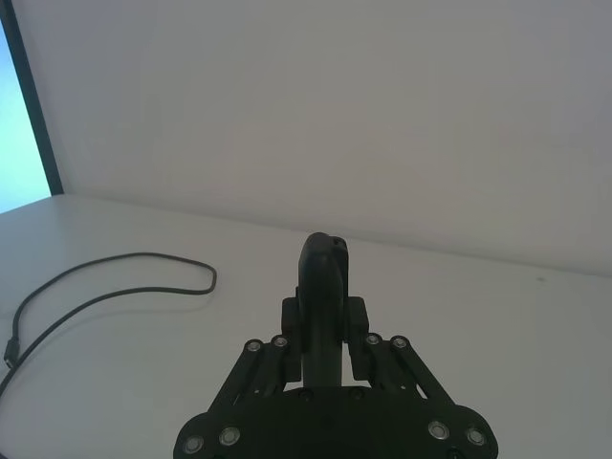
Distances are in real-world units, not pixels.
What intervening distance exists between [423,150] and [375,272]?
0.611ft

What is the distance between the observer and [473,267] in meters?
0.524

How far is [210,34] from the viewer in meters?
0.556

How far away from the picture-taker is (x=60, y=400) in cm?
32.4

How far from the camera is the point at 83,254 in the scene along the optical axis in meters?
0.534

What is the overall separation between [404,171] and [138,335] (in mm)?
409

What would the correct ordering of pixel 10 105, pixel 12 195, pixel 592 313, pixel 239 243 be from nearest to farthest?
pixel 592 313 → pixel 239 243 → pixel 10 105 → pixel 12 195

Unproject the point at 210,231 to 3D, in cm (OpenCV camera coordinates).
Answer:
(-15.5, 0.4, 59.9)

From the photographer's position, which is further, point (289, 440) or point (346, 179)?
point (346, 179)

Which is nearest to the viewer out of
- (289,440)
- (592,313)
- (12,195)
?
(289,440)

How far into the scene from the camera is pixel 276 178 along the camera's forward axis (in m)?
0.623

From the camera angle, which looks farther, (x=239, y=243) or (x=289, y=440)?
(x=239, y=243)

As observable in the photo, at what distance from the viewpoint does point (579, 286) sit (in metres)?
0.495

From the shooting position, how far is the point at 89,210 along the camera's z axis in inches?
26.96

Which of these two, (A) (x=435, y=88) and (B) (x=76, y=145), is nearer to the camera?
(A) (x=435, y=88)

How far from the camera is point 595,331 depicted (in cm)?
42.0

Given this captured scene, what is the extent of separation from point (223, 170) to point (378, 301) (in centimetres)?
35.7

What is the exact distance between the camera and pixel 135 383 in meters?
0.340

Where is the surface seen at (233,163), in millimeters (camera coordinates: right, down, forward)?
(-125, -111, 637)

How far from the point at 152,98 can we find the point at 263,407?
642mm

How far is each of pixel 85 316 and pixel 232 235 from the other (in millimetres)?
235

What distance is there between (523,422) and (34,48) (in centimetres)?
90.2

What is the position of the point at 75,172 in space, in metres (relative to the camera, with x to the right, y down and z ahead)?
(-0.476, -0.117, 0.763)
